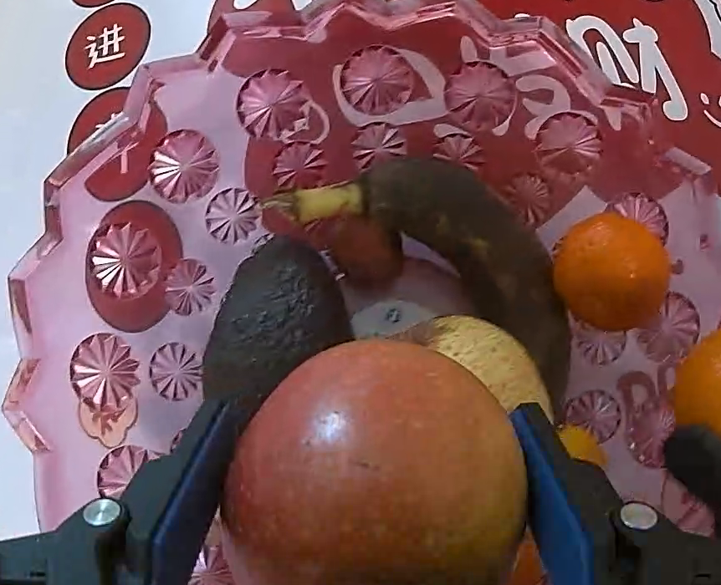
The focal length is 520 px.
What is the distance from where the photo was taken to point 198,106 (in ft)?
0.591

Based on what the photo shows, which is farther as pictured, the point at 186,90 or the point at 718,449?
the point at 186,90

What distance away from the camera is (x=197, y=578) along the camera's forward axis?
0.160 meters

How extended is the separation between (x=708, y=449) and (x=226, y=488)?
106 mm

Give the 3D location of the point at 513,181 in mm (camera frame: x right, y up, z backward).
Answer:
(65, 47, -208)

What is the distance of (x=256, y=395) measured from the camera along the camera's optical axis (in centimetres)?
16.3

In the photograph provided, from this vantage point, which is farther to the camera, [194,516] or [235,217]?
[235,217]

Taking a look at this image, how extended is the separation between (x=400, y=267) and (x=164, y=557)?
0.151m

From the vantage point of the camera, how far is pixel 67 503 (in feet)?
0.481

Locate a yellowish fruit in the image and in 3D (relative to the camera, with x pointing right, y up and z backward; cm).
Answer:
[493, 360], at (4.1, -2.1, -15.6)

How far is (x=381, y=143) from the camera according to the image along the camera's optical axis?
20.9 cm

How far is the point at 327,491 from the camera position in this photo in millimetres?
79

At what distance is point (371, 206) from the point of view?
7.42 inches

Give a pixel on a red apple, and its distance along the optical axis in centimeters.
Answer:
[377, 490], 7.9 centimeters

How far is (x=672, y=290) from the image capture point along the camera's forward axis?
18.0 centimetres

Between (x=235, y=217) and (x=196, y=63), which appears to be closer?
(x=196, y=63)

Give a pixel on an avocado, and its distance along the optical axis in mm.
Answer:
(275, 327), 170 mm

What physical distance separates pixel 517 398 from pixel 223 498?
9.5cm

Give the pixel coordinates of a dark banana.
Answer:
(484, 251)

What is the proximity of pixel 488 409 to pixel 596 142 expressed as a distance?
0.144 metres

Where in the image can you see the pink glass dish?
[58,251]

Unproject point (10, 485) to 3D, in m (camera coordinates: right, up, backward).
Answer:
(-0.179, -0.100, -0.205)
